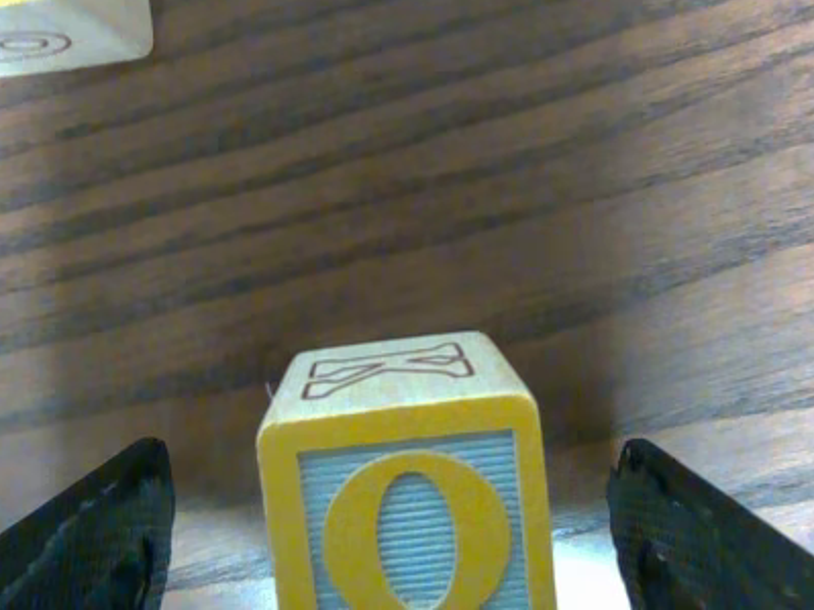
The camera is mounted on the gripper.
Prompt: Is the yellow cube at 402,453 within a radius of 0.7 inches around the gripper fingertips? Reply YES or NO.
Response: NO

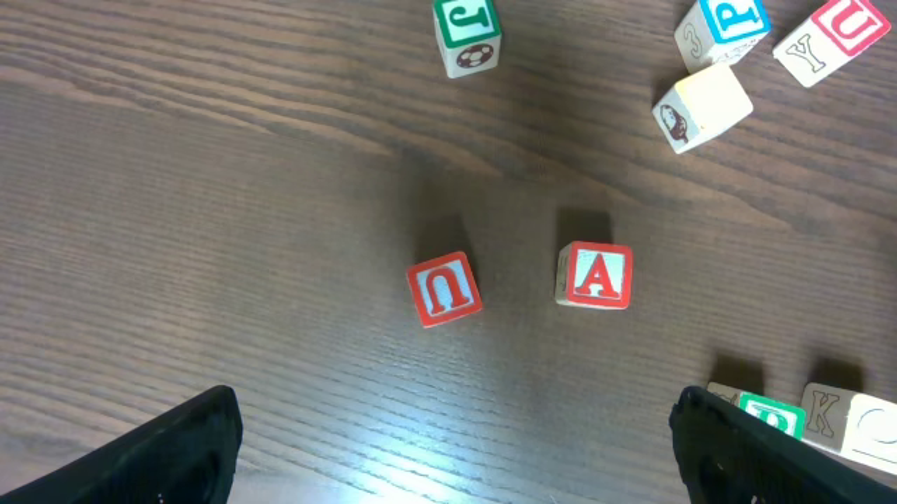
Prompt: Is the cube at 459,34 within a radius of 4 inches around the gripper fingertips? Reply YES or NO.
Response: NO

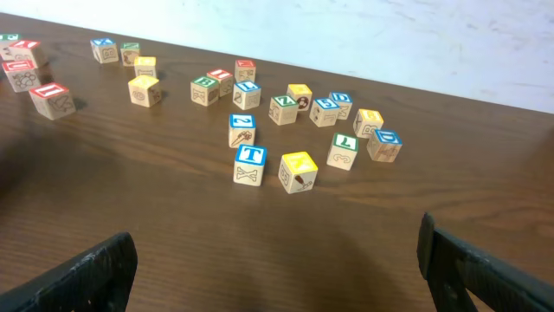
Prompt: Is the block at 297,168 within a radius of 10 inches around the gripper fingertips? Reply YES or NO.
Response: YES

